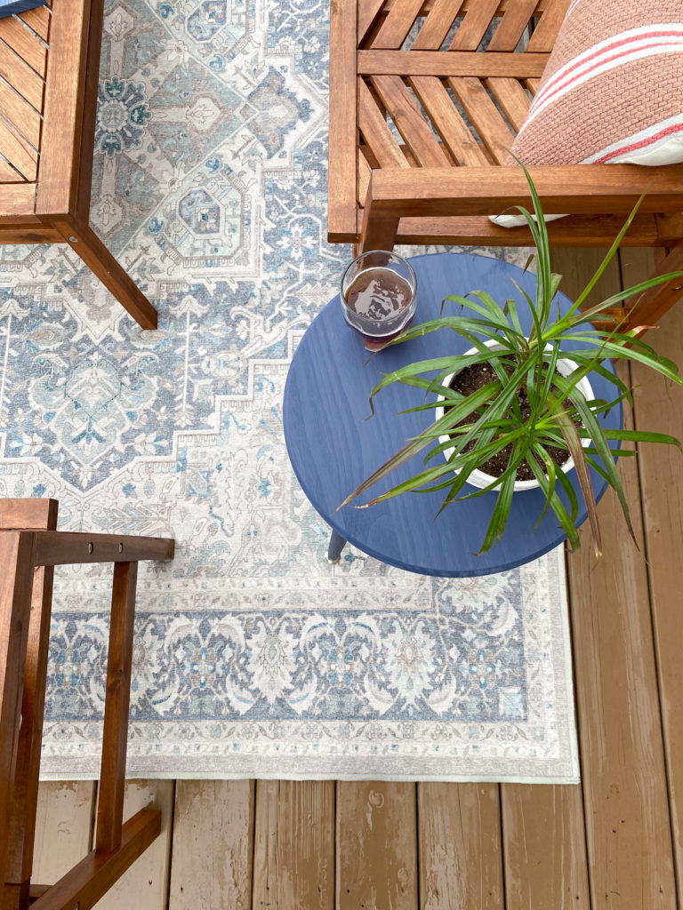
Before I do anything, I need to know how wide the white planter pot is. (in millimetres) Number only.
Answer:
184
With the gripper opened to 290 mm, will the table top seen at (376, 439) fit between the fingers? (Y/N)
Answer:
N.
How far from the table top seen at (376, 439) is the white planter pot seen at (487, 478), in millimetres? Number only.
Answer:
167
is the drinking glass thinner than 200 mm across
(Y/N)
Answer:
Y.
